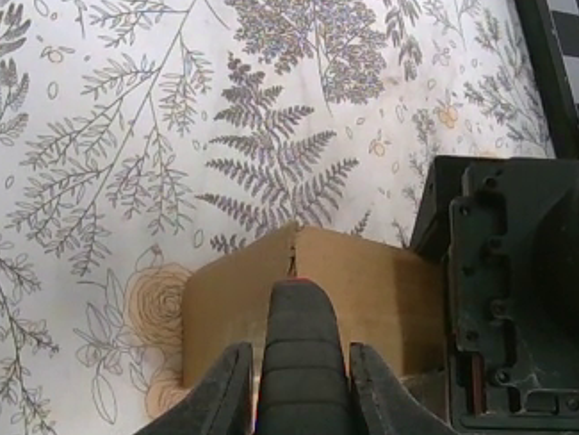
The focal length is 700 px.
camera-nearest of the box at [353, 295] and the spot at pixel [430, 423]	The spot at pixel [430, 423].
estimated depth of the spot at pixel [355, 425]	11.2 centimetres.
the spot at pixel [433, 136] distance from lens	42.9 centimetres.
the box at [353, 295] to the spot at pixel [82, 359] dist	11.8 centimetres.
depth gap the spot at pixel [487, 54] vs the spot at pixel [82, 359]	19.7 centimetres.
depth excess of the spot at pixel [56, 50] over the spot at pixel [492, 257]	10.2 centimetres.
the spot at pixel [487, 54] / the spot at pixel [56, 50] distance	29.0 centimetres.
